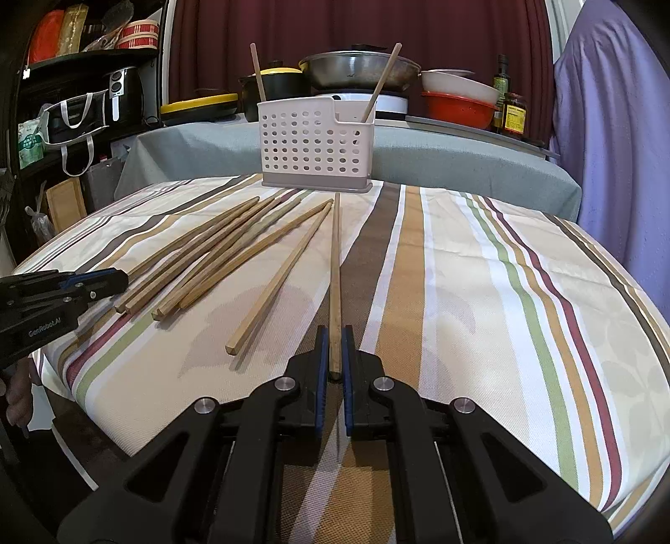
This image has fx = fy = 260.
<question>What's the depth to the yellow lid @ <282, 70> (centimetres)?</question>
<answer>56.1</answer>
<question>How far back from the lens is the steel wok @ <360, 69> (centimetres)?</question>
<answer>45.1</answer>
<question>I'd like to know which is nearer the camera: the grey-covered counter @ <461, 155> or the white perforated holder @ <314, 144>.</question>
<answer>white perforated holder</answer>
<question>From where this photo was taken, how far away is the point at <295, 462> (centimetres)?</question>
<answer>7.9</answer>
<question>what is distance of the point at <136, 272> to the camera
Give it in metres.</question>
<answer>0.179</answer>
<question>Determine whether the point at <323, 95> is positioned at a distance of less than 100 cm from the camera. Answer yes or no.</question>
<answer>yes</answer>
